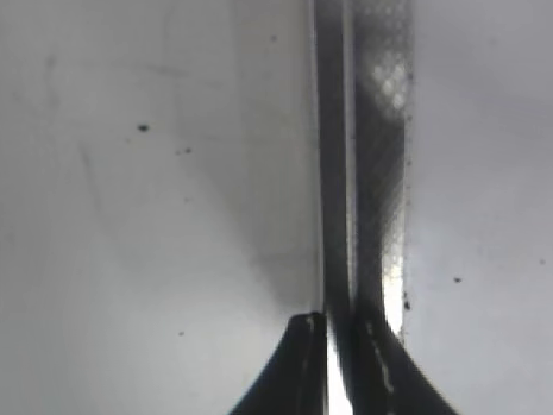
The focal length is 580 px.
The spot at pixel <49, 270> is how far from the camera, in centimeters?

It's roughly 12.1cm from the lens.

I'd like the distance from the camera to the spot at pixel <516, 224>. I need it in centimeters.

It's about 11.2cm away.

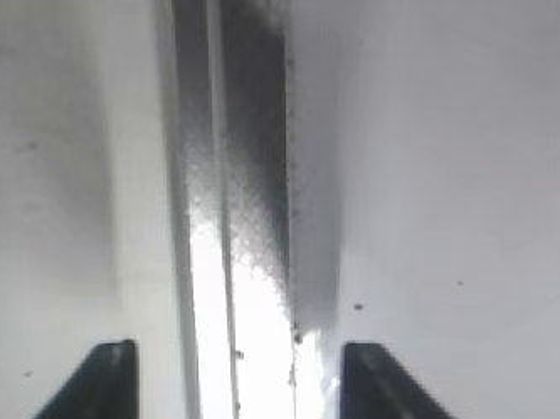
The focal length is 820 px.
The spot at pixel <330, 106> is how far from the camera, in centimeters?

It's roughly 13.4cm from the lens.

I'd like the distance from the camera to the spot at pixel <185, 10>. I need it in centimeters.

It's about 12.5cm away.

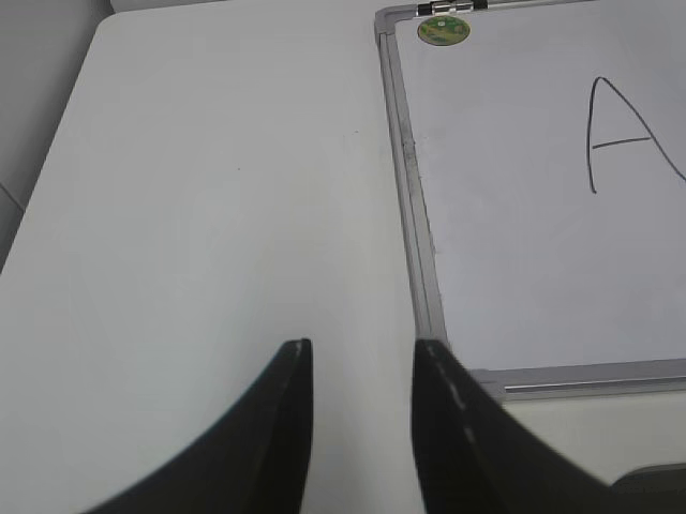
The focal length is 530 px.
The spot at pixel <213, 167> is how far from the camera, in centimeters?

It's roughly 48.8cm from the lens.

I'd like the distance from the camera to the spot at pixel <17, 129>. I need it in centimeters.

It's about 51.7cm away.

